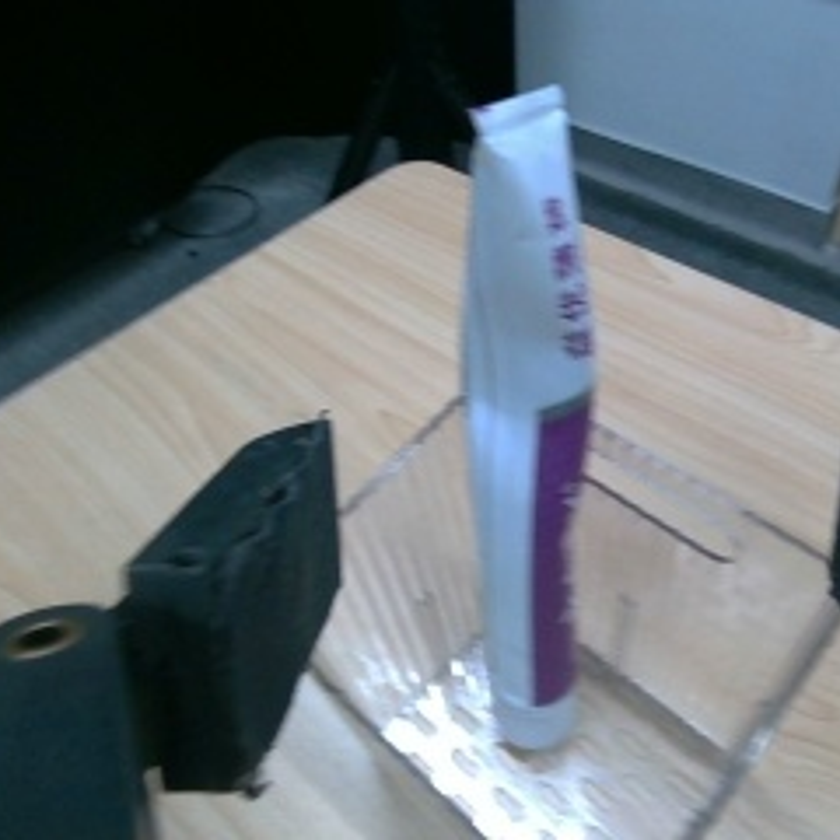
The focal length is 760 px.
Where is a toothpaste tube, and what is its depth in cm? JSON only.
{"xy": [526, 306], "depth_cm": 17.0}
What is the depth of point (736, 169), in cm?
143.4
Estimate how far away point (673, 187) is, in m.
1.512
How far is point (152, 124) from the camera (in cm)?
140.1
